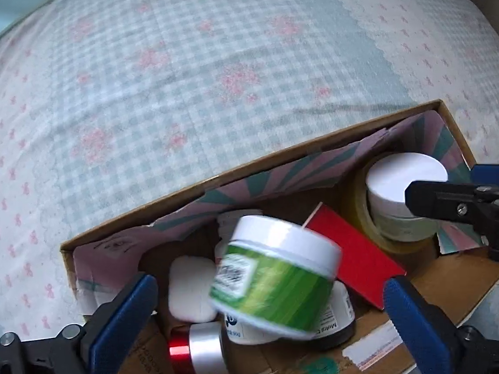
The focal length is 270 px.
If a level laser beam moves downward across the image from its top, which of the white bottle near column 337, row 316 or the tape roll does it cross first? the tape roll
Cutting a taut straight cable from the camera to each object, which object, the tape roll or the green jar, gets the longer cable? the tape roll
Which object has less sideways clearance from the picture's left border, the tape roll or the green jar? the green jar
When passing the green jar over to the tape roll, does the object travel rightward in the photo? yes
Would the green jar need a longer hook than the tape roll to pull it in to the camera? no
If the picture were mirrored top-to-bottom, would the tape roll then sit nearer the top edge than the white bottle near column 337, row 316? no
